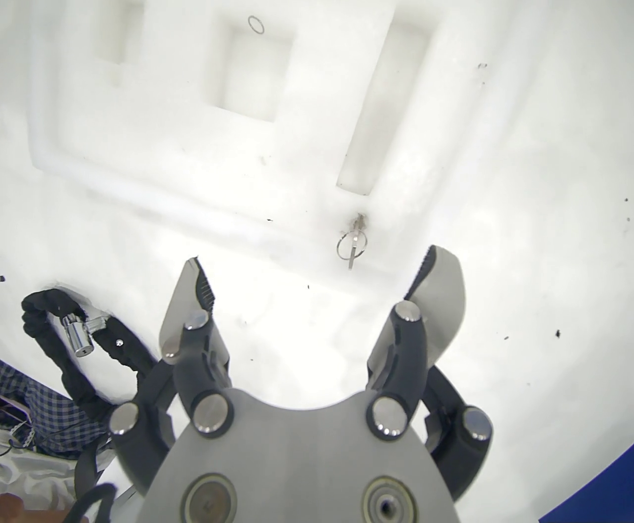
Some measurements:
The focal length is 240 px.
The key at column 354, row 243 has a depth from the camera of 6.1 inches.
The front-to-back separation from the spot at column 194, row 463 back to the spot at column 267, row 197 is 4.1 inches.
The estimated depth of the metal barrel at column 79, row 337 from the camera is 9.2 inches.
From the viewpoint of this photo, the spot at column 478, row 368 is 8.7 inches away.
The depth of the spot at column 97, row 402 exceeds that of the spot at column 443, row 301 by 9.1 inches.
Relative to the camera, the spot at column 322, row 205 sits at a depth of 6.0 inches.
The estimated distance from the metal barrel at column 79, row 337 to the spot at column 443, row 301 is 13.5 inches.
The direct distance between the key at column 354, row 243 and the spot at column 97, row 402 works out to 17.2 inches.
